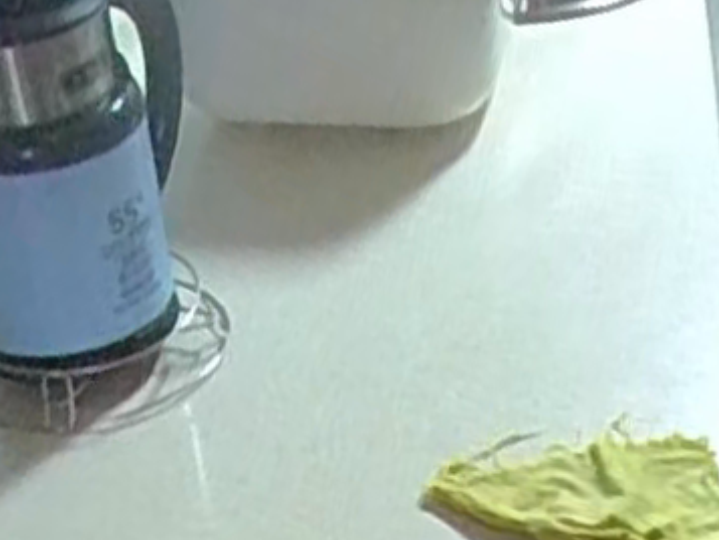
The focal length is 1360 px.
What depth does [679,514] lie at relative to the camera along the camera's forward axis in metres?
0.79

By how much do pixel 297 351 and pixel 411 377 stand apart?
0.273ft

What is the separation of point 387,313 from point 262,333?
3.63 inches

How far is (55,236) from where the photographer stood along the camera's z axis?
0.87 m

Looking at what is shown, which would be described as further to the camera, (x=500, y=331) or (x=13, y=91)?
(x=500, y=331)

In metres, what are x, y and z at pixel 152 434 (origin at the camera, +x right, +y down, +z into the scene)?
(-0.143, 0.113, 0.932)

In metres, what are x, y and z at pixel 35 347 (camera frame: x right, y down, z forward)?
(-0.218, 0.052, 0.911)

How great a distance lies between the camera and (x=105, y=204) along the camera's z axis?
88.0cm

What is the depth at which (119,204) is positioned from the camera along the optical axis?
2.908 feet

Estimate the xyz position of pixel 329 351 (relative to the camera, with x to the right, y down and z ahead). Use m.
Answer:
(-0.021, 0.058, 0.960)

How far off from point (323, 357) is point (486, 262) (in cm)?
15.0

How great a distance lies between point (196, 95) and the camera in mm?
1248

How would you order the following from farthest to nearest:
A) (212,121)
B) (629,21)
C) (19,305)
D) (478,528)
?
(629,21), (212,121), (19,305), (478,528)

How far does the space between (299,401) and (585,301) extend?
0.773 feet

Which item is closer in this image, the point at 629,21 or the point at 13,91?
the point at 13,91

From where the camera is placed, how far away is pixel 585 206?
108.5 centimetres

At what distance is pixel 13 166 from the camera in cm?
85.3

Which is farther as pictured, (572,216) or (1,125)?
(572,216)

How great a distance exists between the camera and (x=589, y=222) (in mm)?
1073

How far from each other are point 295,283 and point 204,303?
0.228 feet

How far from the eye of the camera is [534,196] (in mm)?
1094

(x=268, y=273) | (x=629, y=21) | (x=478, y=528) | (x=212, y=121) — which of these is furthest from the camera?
(x=629, y=21)

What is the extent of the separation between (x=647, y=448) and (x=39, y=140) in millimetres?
420
